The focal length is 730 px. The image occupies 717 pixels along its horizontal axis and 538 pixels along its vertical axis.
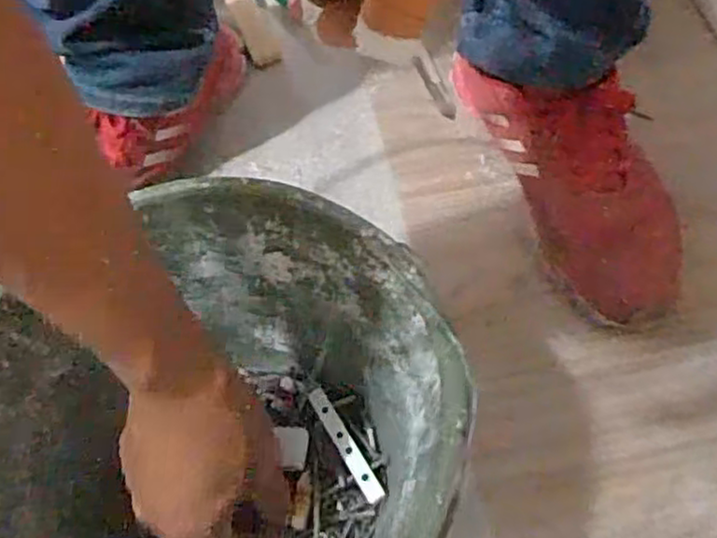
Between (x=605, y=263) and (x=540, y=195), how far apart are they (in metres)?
0.064

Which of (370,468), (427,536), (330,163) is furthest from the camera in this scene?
(330,163)

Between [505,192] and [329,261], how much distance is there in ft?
0.718

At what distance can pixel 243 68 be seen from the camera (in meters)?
0.624

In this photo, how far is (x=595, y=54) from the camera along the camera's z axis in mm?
458

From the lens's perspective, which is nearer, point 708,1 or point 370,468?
point 370,468

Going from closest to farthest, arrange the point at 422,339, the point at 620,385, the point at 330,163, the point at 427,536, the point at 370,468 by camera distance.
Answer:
the point at 427,536, the point at 422,339, the point at 370,468, the point at 620,385, the point at 330,163

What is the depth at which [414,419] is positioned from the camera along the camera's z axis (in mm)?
371

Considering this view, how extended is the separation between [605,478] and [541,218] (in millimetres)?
174

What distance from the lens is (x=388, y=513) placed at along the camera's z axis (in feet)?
1.288

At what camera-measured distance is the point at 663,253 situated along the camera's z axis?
0.497m

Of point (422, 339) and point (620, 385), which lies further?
point (620, 385)

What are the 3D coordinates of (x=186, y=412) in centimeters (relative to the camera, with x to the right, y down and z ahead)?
(-8.5, 7.0, 36.0)

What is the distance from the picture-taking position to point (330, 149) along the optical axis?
58.4 cm

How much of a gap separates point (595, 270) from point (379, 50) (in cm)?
30.5

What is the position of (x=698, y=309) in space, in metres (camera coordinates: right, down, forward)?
(0.227, 0.027, 0.489)

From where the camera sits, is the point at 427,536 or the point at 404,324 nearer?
the point at 427,536

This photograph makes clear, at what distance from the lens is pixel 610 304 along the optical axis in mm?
494

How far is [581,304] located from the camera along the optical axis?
49.7 cm

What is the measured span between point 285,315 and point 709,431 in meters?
0.273

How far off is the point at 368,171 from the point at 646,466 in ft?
0.950

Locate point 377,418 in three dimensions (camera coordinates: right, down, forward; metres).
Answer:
(0.011, 0.088, 0.430)

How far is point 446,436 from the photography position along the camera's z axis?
0.314 m
